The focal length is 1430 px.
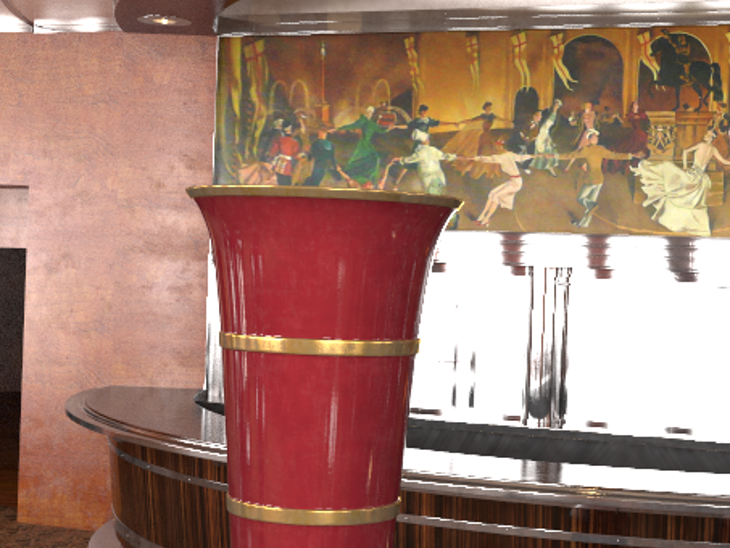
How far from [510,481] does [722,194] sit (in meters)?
3.44

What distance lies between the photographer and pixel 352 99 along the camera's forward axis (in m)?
9.82

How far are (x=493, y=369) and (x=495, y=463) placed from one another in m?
2.96

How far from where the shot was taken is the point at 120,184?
10.2 metres

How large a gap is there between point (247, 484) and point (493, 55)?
777cm

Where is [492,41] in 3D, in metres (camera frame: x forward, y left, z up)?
(9.45, -0.84, 1.54)

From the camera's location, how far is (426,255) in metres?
1.95

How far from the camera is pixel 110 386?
1013cm

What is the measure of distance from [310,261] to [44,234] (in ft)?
29.1

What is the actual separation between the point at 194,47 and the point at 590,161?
9.75ft

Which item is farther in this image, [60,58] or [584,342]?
[60,58]

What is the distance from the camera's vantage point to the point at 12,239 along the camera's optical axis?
11077 mm

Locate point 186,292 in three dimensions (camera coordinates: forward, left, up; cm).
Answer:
(1017, 126, -13)

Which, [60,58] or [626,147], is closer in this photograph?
[626,147]

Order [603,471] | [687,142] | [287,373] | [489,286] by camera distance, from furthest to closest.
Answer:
1. [489,286]
2. [687,142]
3. [603,471]
4. [287,373]

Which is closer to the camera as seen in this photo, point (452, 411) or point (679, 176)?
point (679, 176)

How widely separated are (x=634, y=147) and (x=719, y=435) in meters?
1.90

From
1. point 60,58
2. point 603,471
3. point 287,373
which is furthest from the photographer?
point 60,58

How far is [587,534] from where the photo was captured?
6.17 m

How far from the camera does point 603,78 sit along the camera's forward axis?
9155 millimetres

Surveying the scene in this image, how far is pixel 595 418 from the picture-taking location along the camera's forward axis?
30.7 ft

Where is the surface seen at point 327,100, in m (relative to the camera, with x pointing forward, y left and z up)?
(9.89, 0.25, 1.19)

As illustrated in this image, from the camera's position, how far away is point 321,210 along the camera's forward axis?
72.4 inches
